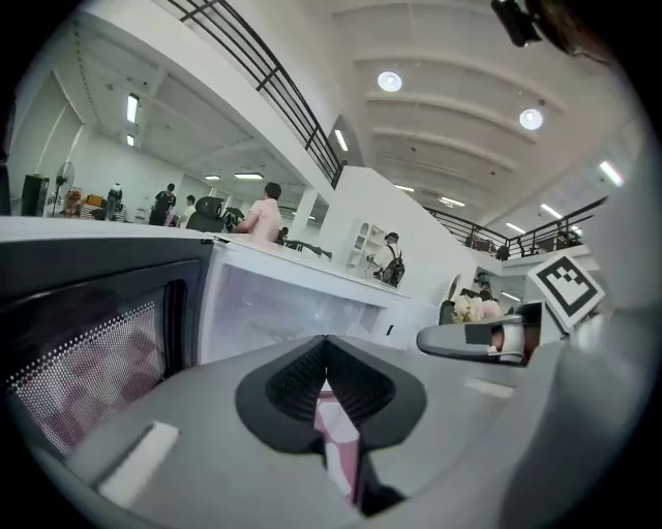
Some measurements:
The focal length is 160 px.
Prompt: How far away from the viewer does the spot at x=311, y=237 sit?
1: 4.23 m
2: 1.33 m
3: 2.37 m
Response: 1: 4.23 m

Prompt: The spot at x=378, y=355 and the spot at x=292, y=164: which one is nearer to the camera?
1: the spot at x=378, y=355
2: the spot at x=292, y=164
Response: 1: the spot at x=378, y=355

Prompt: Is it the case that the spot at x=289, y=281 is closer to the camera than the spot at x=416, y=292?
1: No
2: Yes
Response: 2: Yes

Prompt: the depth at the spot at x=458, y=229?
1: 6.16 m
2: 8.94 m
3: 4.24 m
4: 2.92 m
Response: 3: 4.24 m

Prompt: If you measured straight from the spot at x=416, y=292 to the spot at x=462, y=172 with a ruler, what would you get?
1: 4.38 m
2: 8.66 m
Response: 1: 4.38 m

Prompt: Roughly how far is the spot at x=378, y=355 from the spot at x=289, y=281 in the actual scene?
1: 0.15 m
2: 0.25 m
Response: 1: 0.15 m

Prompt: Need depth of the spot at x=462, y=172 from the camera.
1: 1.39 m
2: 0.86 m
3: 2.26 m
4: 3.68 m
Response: 4: 3.68 m

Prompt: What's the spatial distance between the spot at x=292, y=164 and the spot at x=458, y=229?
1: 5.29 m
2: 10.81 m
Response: 1: 5.29 m

